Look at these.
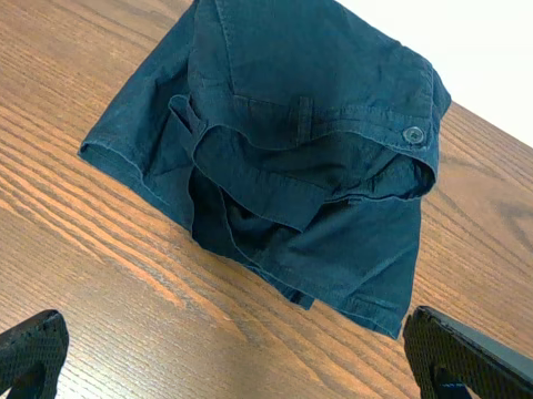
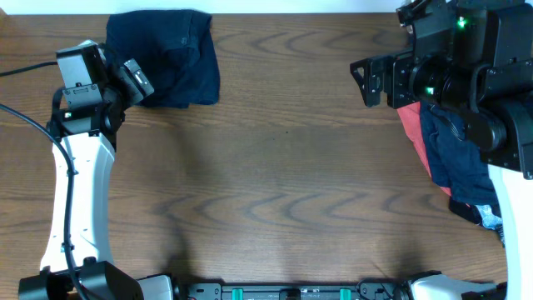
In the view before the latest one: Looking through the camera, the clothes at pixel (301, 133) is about 321 mm away.
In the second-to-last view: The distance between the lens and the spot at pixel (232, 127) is 279 mm.
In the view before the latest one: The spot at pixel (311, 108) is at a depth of 317 mm.
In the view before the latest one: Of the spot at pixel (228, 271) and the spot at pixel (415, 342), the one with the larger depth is the spot at pixel (228, 271).
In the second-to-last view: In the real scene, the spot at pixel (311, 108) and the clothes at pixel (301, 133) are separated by 23 mm, point to point.
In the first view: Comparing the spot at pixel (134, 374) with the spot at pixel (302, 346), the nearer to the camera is the spot at pixel (134, 374).
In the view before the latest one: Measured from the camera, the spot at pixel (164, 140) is 305 mm away.
